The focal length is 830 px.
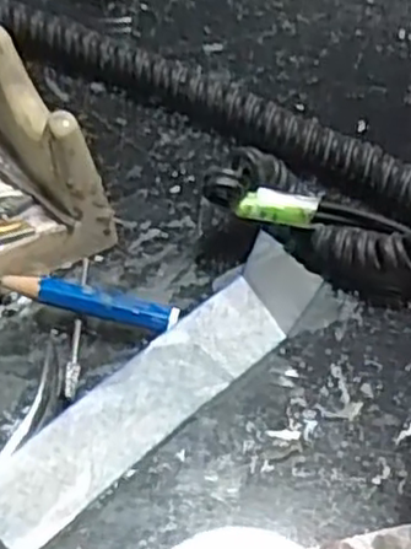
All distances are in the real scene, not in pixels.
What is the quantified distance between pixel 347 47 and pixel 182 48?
6.2cm

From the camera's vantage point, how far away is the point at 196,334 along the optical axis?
0.216 m

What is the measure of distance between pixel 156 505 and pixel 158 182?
0.358 feet

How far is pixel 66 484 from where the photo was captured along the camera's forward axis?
19.5cm

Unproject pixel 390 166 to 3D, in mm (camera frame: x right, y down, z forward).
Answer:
(57, -33, 261)

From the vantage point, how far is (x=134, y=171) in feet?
0.886

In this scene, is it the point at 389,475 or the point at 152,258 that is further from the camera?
the point at 152,258

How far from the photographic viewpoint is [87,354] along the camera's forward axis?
0.227 metres

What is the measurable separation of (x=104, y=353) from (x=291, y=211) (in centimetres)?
6.5

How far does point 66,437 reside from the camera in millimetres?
199

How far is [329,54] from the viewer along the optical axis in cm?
31.1

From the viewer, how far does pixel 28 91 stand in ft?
0.794

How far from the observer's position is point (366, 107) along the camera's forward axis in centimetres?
29.7

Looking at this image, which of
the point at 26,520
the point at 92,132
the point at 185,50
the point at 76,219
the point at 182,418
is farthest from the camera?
the point at 185,50

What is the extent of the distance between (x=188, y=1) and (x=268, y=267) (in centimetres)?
15.1

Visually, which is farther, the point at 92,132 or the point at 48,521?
the point at 92,132

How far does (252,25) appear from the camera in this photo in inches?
12.67

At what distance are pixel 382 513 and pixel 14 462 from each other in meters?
0.089

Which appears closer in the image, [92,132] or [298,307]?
[298,307]

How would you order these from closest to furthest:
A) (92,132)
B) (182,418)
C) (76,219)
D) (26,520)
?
1. (26,520)
2. (182,418)
3. (76,219)
4. (92,132)

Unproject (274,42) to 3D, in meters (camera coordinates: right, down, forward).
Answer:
(0.025, -0.085, 0.316)

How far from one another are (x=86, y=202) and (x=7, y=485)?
0.267ft

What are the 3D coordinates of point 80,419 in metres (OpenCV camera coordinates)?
(-0.031, 0.035, 0.202)
